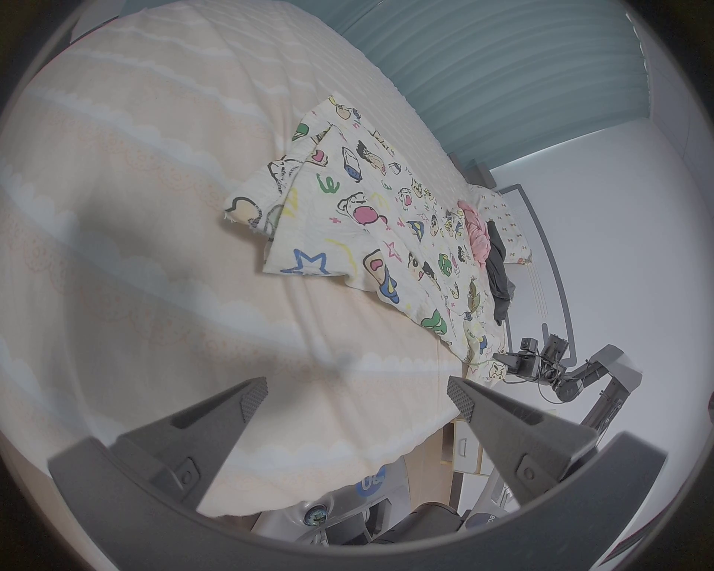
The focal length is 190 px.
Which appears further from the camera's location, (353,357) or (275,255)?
(353,357)

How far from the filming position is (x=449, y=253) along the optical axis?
15.43 inches

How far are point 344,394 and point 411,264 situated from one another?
0.151m

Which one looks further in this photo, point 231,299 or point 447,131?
point 447,131

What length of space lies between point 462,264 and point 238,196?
0.473m

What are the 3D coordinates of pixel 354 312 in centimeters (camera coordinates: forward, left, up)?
(15.4, 0.1, -2.1)

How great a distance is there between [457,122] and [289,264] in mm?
1748

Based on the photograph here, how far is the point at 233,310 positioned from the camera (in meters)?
0.090

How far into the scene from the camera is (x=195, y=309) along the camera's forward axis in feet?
0.251

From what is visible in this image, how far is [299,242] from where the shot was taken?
0.325 ft

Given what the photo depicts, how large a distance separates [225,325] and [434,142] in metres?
1.190

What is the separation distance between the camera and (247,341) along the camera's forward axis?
9.2cm

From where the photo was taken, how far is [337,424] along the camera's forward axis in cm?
11.7

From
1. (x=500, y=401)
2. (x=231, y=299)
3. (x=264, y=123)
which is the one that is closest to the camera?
(x=500, y=401)

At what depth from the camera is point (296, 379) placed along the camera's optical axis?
0.106 meters

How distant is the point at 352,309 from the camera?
153mm

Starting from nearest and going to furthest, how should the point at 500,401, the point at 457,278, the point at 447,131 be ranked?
1. the point at 500,401
2. the point at 457,278
3. the point at 447,131

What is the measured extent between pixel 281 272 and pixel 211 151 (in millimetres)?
100

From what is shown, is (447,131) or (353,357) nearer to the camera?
(353,357)

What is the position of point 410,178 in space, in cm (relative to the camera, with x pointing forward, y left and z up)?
(32.6, -10.2, 20.2)

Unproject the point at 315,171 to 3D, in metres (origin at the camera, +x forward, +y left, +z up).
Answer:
(0.119, 0.028, 0.079)

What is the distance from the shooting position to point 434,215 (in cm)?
37.6

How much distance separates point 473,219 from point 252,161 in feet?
2.507
